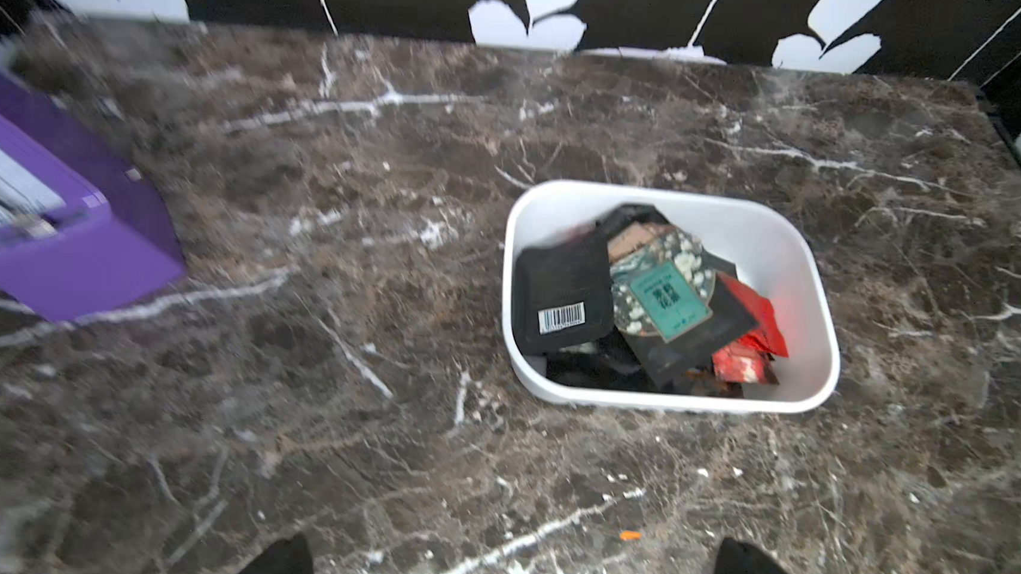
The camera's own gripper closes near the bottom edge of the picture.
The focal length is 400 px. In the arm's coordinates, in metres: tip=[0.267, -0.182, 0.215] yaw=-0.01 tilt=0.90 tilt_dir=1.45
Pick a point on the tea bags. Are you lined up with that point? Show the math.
Tea bags: at (673, 302)
Spot straight below the gripper: (482, 539)
Error right in the image ≈ 0.129 m
Error up in the image ≈ 0.143 m
Image right, in the arm's axes = (cos(yaw), sin(yaw)) = (cos(-0.01), sin(-0.01)) = (1.000, -0.010)
Image up, in the arm's axes = (-sin(yaw), cos(yaw)) = (0.010, 1.000)
Move = error right × image right + error up × image up = 0.129 × (1.000, -0.010) + 0.143 × (0.010, 1.000) = (0.130, 0.142) m
Target = tip + move = (0.267, -0.182) + (0.130, 0.142) = (0.397, -0.040) m
Distance to move = √(0.130² + 0.142²) = 0.193 m
Lined up (within 0.02 m)? 0.193 ≥ 0.02, so no
